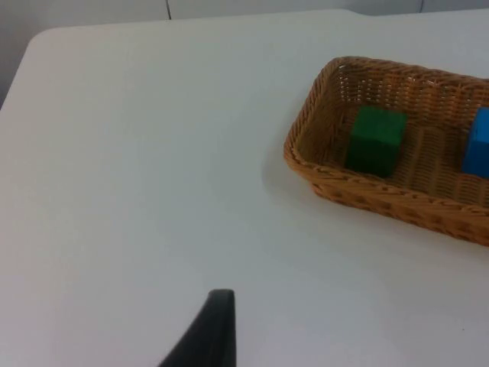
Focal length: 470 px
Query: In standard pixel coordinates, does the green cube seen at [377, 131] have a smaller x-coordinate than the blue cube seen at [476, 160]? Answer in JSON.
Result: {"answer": "yes"}
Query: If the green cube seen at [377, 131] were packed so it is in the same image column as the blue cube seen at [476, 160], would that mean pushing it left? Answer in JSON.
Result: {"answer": "no"}
